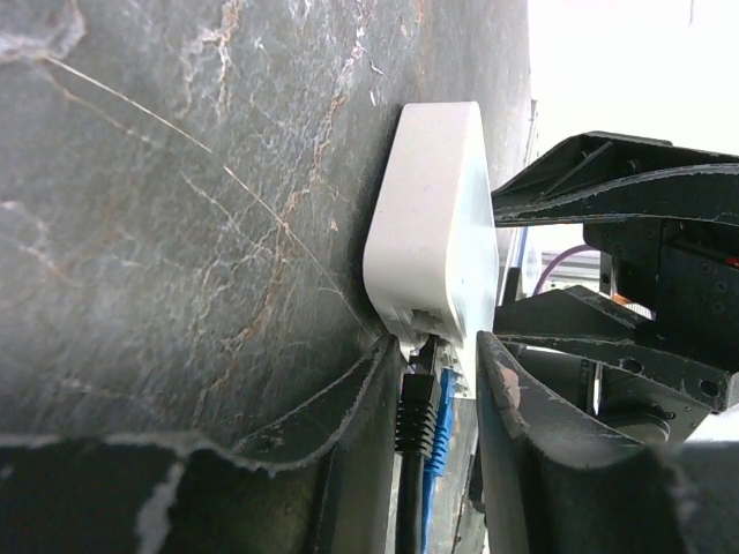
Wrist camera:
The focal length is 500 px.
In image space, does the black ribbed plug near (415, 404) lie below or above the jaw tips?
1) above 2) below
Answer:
2) below
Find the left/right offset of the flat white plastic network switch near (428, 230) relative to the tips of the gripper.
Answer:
1 millimetre to the left
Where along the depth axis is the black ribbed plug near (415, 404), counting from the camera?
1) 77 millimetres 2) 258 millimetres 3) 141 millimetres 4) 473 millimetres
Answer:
3) 141 millimetres
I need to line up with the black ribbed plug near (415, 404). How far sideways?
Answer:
5 millimetres to the left
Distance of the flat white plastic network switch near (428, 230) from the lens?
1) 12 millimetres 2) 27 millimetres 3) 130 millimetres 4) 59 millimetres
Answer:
3) 130 millimetres
